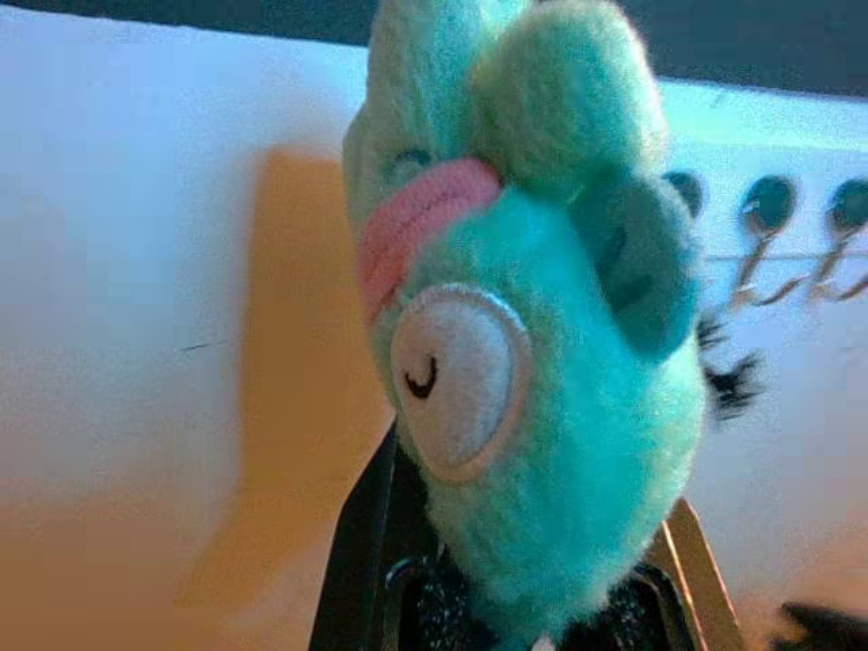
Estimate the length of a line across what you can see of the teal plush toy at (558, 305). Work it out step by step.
Physical size: about 3.8 cm
Opposite edges: (372, 338), (697, 282)
Apparent size = sqrt((697 - 372)^2 + (338 - 282)^2) = 330 px
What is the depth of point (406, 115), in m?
0.074
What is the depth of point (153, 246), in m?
0.122
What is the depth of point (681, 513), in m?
0.067
